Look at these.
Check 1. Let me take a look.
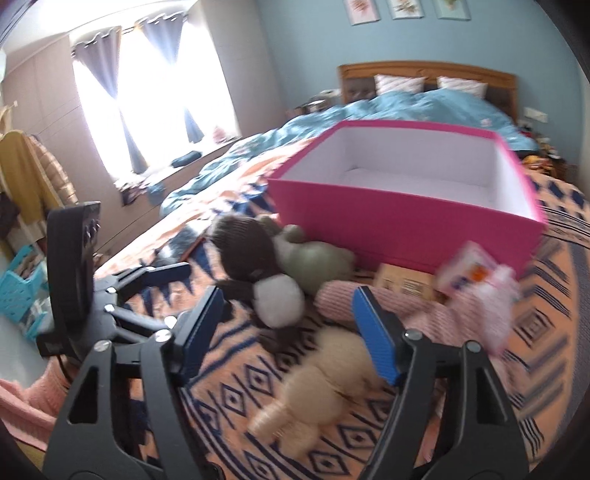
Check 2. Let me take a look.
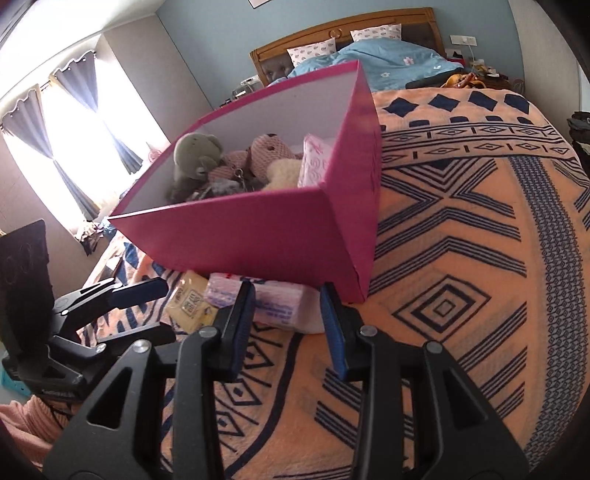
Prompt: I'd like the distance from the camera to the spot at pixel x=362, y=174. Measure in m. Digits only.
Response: 0.13

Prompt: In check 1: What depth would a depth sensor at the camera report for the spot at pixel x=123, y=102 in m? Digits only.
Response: 1.55

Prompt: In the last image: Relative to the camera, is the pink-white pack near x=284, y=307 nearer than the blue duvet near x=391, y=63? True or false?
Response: True.

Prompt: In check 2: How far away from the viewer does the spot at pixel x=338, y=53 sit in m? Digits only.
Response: 1.27

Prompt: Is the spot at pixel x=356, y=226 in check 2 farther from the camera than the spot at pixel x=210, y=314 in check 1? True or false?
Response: True.

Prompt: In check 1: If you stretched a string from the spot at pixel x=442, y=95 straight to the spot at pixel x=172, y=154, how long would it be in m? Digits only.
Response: 2.62

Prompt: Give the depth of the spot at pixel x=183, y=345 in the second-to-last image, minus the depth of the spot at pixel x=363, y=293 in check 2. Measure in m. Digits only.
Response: -0.07

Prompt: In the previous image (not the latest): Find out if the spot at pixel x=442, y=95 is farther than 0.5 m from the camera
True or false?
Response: True.

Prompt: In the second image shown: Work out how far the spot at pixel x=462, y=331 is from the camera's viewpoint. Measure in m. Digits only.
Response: 0.10

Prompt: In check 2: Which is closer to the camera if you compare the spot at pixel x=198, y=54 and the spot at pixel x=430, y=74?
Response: spot at pixel x=430, y=74

